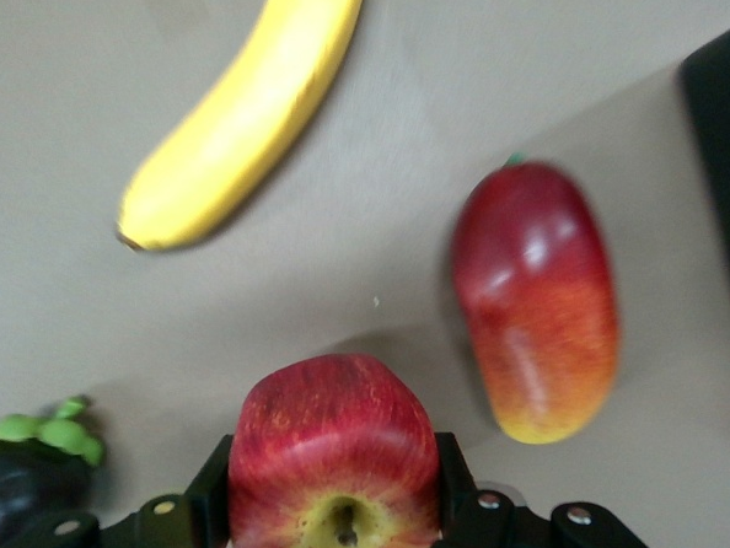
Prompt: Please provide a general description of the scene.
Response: Several fruit-like objects are set against a plain, pale grey surface, including a yellow banana, a red and yellow mango-like fruit and a red apple between the black gripper's fingers. A dark, glossy object with a green top is partly visible at the lower left, and a black object extends into view at the right edge.

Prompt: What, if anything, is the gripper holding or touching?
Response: A red apple.

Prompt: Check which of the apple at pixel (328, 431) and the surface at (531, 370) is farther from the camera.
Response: It's the surface at (531, 370).

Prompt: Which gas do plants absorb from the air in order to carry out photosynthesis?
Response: Plants absorb carbon dioxide.

